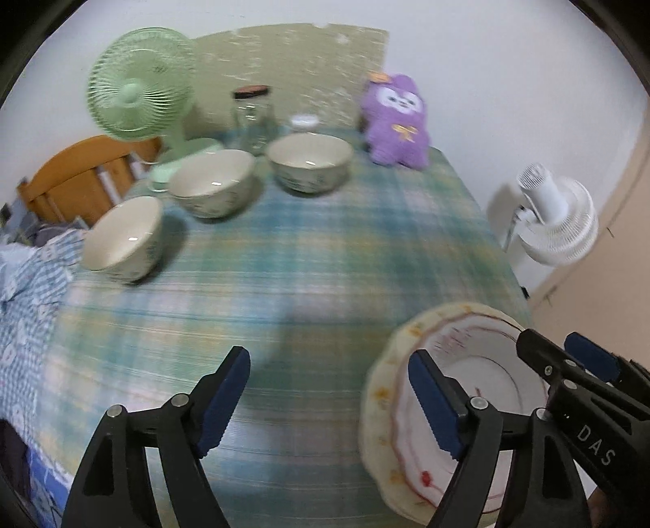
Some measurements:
The distance between the lens and the green-blue plaid cloth @ (284, 252) is 0.293 metres.
Of the pair the purple plush toy @ (396, 122) and the point at (185, 252), the one farther out is the purple plush toy @ (396, 122).
Seen from the camera, the small white-lidded container @ (305, 121) lies at a depth of 0.384 metres.
From the viewpoint of this photo, the point at (339, 388) is 0.207 metres away.
